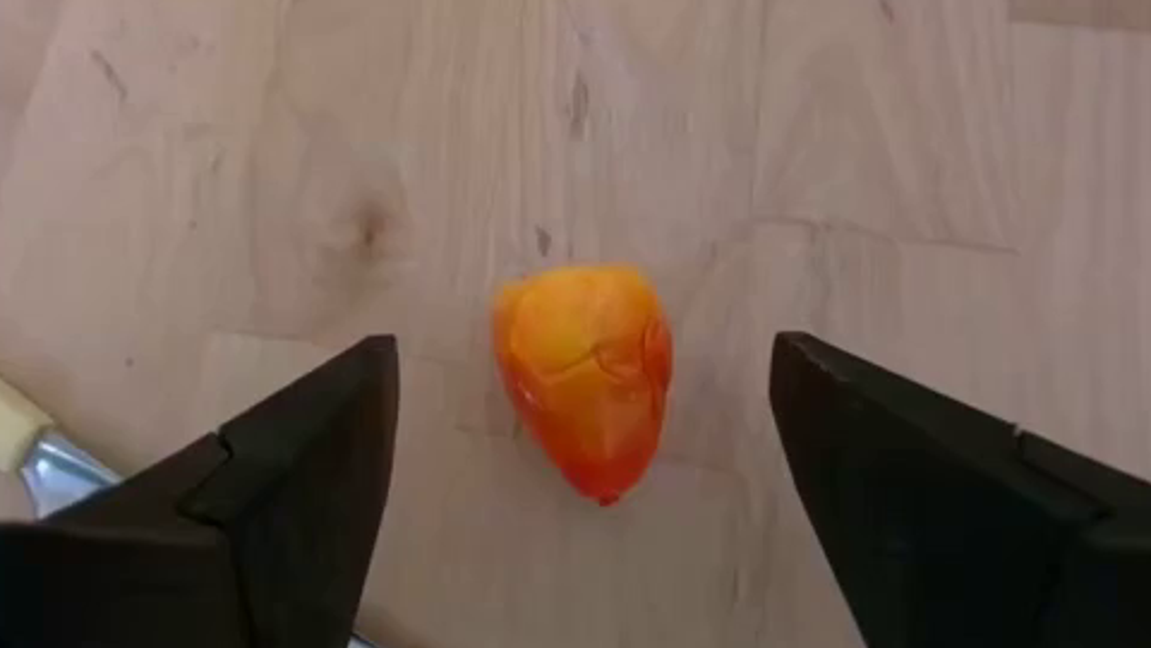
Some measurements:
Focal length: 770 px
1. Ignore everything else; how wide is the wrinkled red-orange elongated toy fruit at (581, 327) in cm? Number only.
2.4
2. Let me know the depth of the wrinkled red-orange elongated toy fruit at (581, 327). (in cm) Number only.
11.1
